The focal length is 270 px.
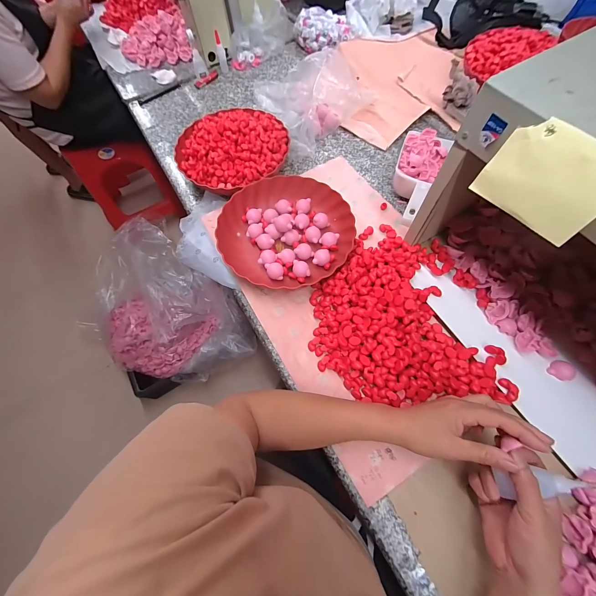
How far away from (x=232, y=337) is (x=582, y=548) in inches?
36.78

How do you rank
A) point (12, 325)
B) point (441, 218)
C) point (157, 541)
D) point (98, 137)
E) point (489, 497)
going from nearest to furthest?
point (157, 541), point (489, 497), point (441, 218), point (98, 137), point (12, 325)

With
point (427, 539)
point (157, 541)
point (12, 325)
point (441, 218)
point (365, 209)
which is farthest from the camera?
point (12, 325)

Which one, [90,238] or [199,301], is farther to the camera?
[90,238]

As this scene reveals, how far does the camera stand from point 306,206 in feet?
1.739

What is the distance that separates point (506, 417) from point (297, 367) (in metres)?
0.263

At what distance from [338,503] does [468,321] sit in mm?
345

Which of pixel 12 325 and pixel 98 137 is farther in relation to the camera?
pixel 12 325

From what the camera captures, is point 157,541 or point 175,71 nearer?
point 157,541

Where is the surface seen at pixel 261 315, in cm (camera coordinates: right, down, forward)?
(-6.2, 3.0, 46.1)

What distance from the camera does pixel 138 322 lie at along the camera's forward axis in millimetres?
1028

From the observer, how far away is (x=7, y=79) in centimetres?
73.2

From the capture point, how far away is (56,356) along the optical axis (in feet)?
5.373

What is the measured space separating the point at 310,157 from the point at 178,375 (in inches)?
34.10

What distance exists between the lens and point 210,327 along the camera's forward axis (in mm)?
1108

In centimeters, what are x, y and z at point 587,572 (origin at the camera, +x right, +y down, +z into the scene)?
(31.9, 30.3, 29.6)

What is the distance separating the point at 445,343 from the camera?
40.7 centimetres

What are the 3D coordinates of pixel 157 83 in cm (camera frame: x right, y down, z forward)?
(-39.6, -60.5, 75.8)

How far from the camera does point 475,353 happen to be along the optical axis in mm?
399

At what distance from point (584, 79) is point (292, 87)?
1.720ft

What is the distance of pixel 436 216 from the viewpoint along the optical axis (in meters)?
0.426

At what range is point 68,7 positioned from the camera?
0.771m

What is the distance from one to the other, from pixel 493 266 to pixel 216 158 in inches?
21.14
